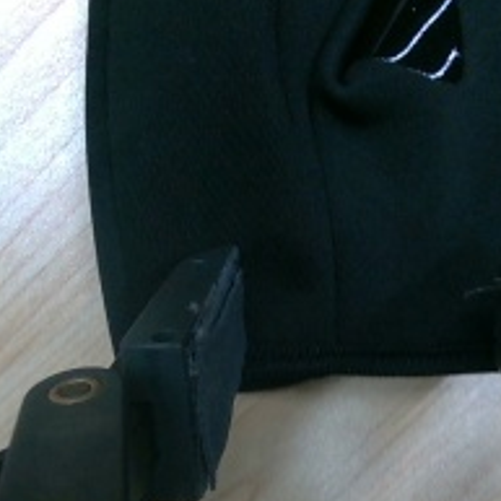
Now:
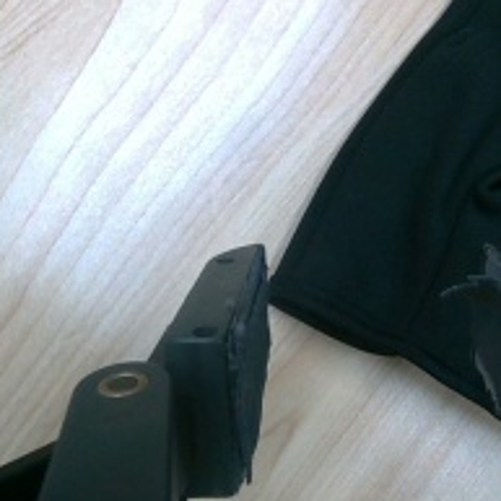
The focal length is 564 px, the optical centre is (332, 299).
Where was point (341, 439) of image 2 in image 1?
out of view
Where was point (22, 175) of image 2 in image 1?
out of view
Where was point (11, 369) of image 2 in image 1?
out of view
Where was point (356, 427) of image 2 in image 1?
[346, 499]
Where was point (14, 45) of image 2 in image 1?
out of view
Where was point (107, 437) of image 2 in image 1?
on the gripper
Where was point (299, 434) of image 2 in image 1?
out of view
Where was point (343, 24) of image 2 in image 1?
out of view
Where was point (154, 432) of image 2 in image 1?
on the gripper
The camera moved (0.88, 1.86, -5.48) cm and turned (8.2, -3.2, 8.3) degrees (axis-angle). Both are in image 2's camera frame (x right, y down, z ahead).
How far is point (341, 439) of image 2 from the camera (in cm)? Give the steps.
Same point in image 1: out of view, so can't triangulate
Estimated depth ≈ 16.0 cm
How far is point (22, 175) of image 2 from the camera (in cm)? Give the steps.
Same point in image 1: out of view, so can't triangulate
Estimated depth ≈ 16.5 cm
